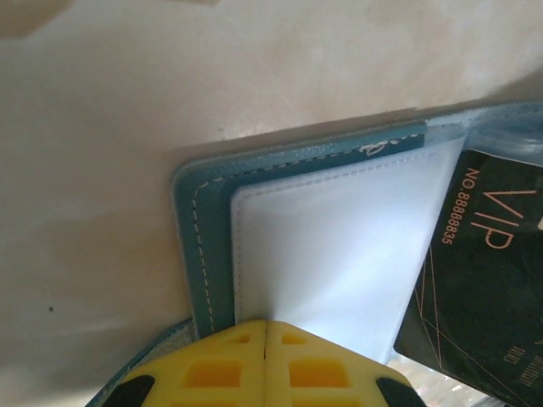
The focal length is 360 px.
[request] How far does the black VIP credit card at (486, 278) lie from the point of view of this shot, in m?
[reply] 0.100m
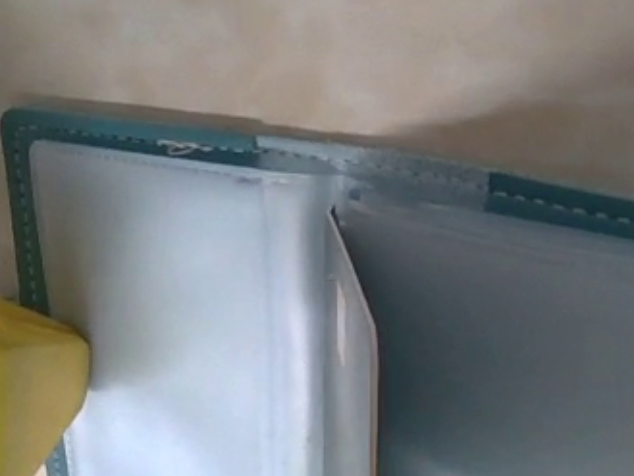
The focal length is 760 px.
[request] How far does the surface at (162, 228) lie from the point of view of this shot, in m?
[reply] 0.144m
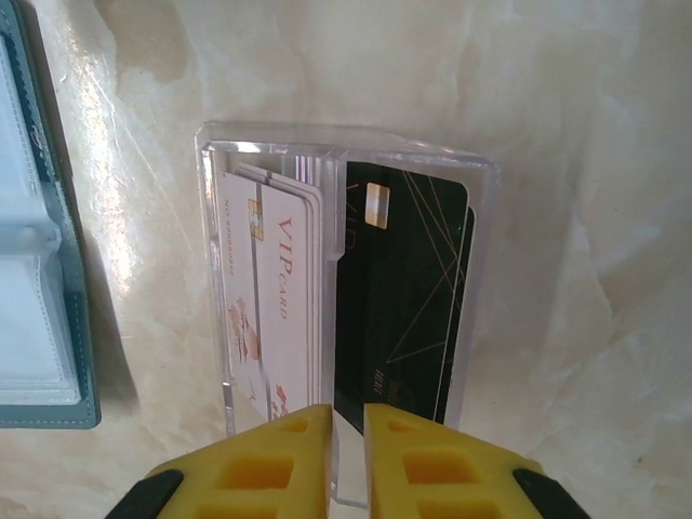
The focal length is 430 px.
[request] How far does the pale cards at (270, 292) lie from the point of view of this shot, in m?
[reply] 0.127m
